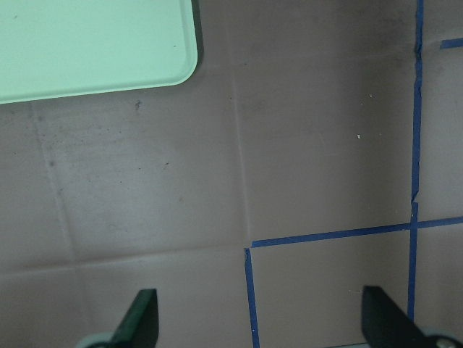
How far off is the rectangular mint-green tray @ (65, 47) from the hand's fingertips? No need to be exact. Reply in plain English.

Straight-line range from the fingertips to the rectangular mint-green tray: 38 centimetres.

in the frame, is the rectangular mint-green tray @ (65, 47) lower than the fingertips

No.

